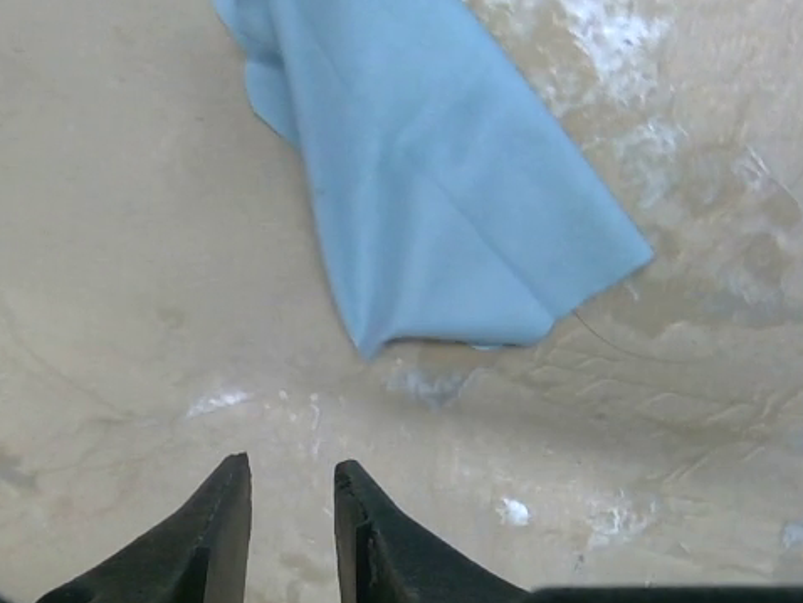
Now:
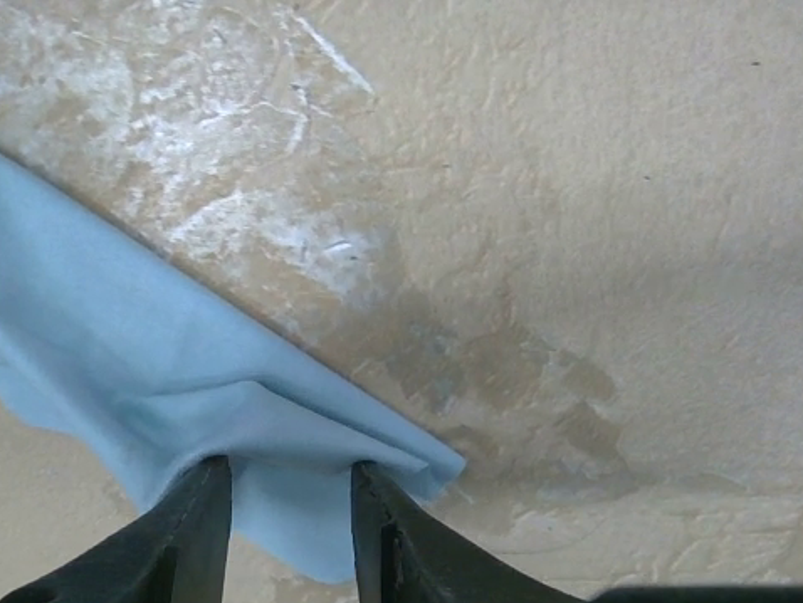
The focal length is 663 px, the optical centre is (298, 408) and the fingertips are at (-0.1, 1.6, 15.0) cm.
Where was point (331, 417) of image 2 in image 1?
[552, 178]
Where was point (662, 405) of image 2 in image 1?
out of view
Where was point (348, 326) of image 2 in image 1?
[596, 104]
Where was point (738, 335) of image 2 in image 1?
out of view
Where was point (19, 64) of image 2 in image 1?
out of view
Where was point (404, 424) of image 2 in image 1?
[611, 205]
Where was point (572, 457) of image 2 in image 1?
[738, 278]
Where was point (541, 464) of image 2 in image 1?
[710, 278]
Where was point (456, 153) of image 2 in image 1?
out of view
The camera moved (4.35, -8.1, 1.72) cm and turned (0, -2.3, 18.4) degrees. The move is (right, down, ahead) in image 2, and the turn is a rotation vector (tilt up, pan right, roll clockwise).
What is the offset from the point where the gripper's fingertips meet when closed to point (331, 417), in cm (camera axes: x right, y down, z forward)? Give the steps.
In image 1: (552, 178)
Lens distortion: small
Without the rotation = (552, 178) rotated by (0, 2.3, -18.4) degrees = (495, 101)
Parallax in y = 101 − 417 = -316 px
Pixels from centre = 101 − 408 = -307 px
Depth = (focal length × move down − pixels from centre × move ahead) ÷ parallax = (663 × (-8.1) − (-307) × 1.72) ÷ (-316) = (-5370.3 − (-528.04)) ÷ (-316) = -4842.26 ÷ (-316) = 15.3 cm
Right of the camera = (x − centre x) × depth ÷ focal length = (331 − 298) × 15.3 ÷ 663 = 0.8 cm
Down from the camera = (y − centre y) × depth ÷ focal length = (417 − 408) × 15.3 ÷ 663 = 0.2 cm
From the fingertips = (right, down, depth) − fingertips = (0.8, 0.2, 15.3) − (-0.1, 1.6, 15.0) = (0.9, -1.4, 0.3) cm
Is that point where the fingertips would close? maybe
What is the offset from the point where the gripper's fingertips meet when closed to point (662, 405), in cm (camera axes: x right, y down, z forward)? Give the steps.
In image 1: out of view, so can't triangulate
Depth by eye ≈ 14.1 cm
Right of the camera = (x − centre x) × depth ÷ focal length = (662 − 298) × 14.1 ÷ 663 = 7.7 cm
Down from the camera = (y − centre y) × depth ÷ focal length = (405 − 408) × 14.1 ÷ 663 = -0.1 cm
From the fingertips = (right, down, depth) − fingertips = (7.7, -0.1, 14.1) − (-0.1, 1.6, 15.0) = (7.8, -1.7, -0.9) cm
Is that point where the fingertips would close? no
